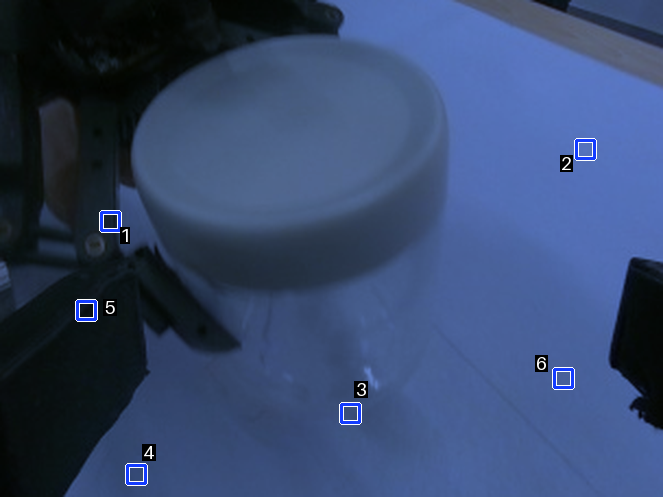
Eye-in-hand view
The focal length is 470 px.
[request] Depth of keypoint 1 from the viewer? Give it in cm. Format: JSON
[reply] {"result_cm": 12.8}
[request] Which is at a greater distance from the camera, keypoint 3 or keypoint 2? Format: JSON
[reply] {"result": "keypoint 2"}
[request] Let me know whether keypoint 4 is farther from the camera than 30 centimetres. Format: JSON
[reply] {"result": false}
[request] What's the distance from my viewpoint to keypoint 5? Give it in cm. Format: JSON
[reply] {"result_cm": 6.9}
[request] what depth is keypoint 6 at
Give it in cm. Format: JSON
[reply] {"result_cm": 23.8}
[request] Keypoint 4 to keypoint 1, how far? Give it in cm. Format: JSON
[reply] {"result_cm": 15.7}
